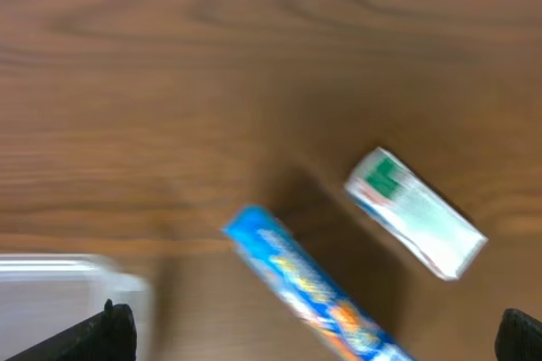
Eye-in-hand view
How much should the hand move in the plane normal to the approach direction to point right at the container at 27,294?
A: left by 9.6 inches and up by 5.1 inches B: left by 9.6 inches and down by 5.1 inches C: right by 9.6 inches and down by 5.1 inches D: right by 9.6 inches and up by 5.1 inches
B
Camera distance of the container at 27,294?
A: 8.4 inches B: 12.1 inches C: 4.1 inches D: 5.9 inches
B
